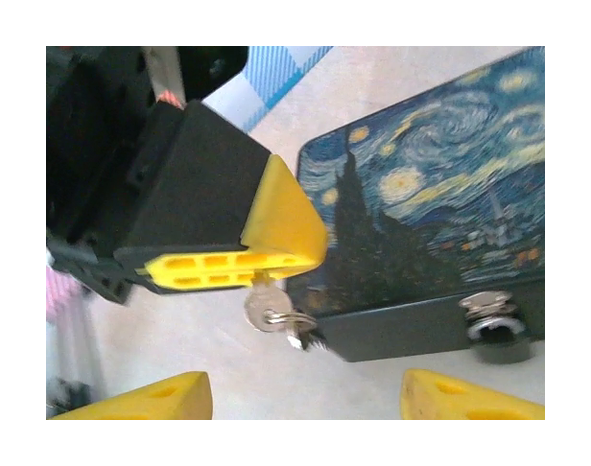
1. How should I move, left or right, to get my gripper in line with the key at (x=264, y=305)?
left
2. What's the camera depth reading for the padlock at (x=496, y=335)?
214 mm
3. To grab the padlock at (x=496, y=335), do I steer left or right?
right
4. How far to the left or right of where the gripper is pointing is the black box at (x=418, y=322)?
right by 69 mm
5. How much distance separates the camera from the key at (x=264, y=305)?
132 mm
